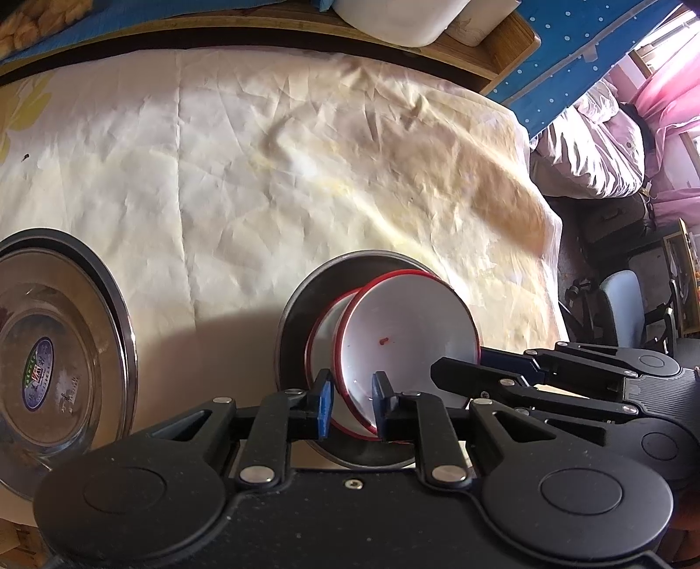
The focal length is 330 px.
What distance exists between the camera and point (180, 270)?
191mm

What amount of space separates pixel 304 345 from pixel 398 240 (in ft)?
0.44

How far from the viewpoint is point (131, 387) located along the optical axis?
144mm

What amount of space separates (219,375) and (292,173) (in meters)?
0.15

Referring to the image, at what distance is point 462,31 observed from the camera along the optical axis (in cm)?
25.3

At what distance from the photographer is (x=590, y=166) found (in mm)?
972

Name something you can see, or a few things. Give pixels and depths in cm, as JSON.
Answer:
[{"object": "steel plate", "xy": [302, 306], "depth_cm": 16.2}]

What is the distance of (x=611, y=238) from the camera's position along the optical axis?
1.47 m

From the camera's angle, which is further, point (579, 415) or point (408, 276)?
point (408, 276)

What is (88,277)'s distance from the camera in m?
0.14

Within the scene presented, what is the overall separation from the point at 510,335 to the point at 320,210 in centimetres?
20.6

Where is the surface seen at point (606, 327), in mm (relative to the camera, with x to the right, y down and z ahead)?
(980, 104, 992)

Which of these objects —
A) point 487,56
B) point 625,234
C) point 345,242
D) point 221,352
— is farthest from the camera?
point 625,234

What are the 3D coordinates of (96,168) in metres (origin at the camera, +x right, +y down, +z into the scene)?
(-0.189, -0.097, 0.170)

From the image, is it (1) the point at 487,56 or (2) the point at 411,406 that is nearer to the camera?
(2) the point at 411,406

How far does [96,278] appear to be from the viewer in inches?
5.73

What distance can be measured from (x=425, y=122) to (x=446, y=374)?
23.8 cm

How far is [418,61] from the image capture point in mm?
275
